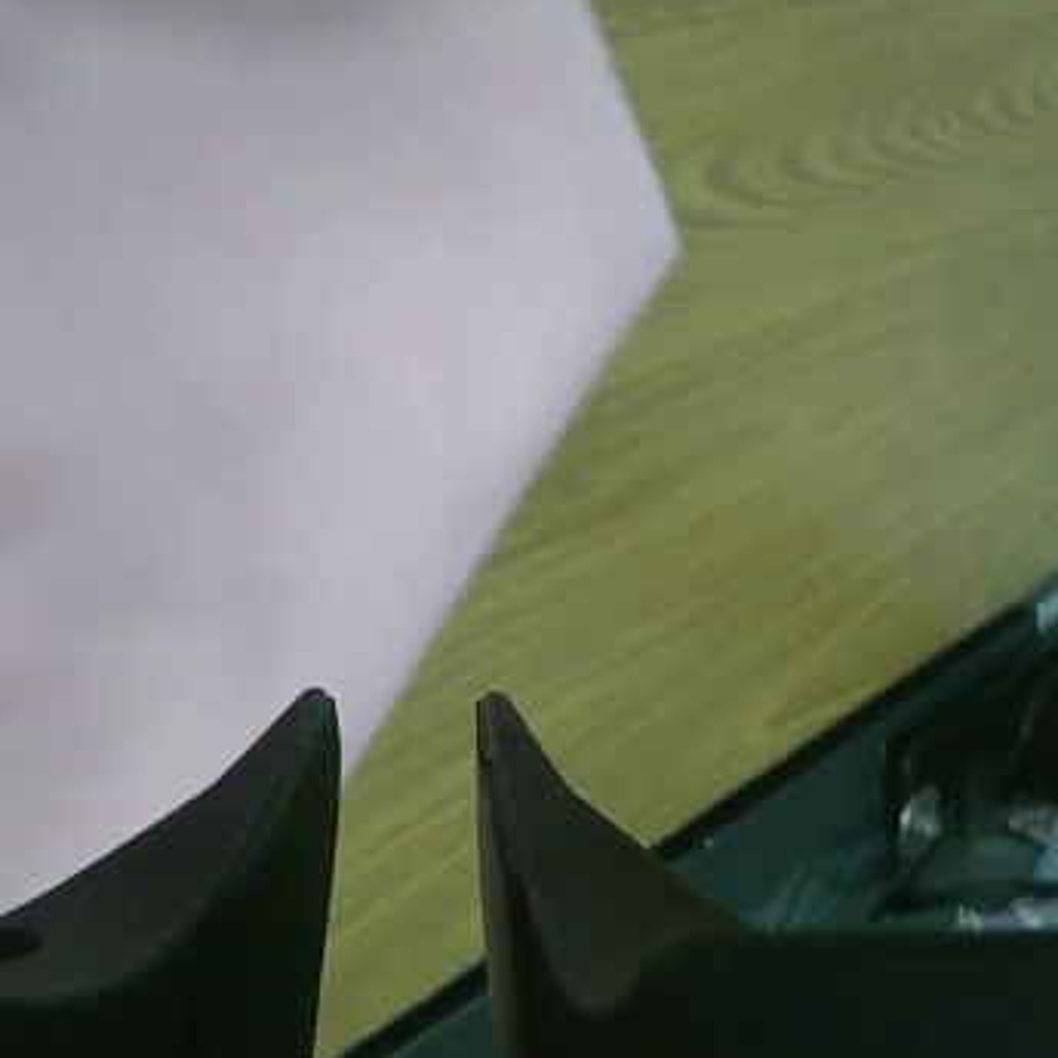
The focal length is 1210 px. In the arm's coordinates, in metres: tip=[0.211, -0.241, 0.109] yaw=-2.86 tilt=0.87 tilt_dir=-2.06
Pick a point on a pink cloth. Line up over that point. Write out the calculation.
Pink cloth: pixel (29, 336)
Spot straight below the gripper: (160, 595)
Offset right in the image ~ -0.016 m
Offset up in the image ~ 0.042 m
Image right, in the arm's axes = (cos(yaw), sin(yaw)) = (cos(-2.86), sin(-2.86)) = (-0.961, -0.278)
Image up, in the arm's axes = (-sin(yaw), cos(yaw)) = (0.278, -0.961)
Move = offset right * image right + offset up * image up = -0.016 * (-0.961, -0.278) + 0.042 * (0.278, -0.961) = (0.027, -0.036) m
Goal = tip + move = (0.211, -0.241) + (0.027, -0.036) = (0.238, -0.277) m
Distance to move = sqrt(0.027**2 + (-0.036)**2) = 0.045 m
Lined up already (within 0.02 m)? 0.045 >= 0.02, so no
